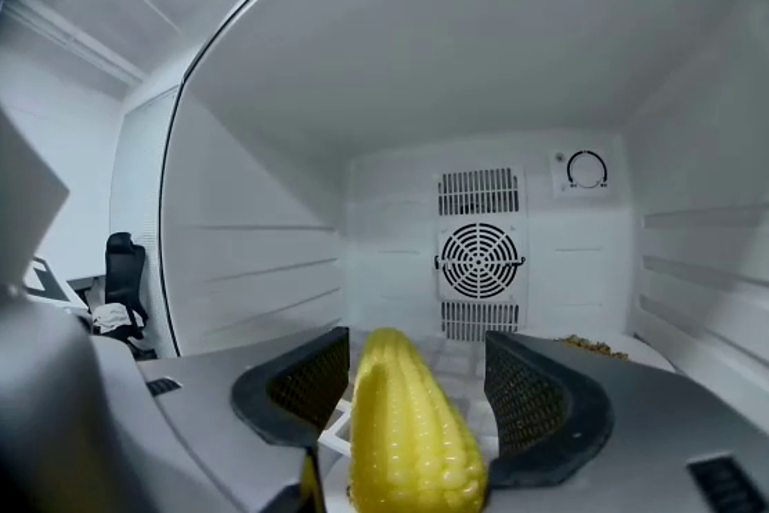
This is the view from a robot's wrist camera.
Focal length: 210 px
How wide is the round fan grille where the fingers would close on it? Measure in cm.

About 8.1cm across.

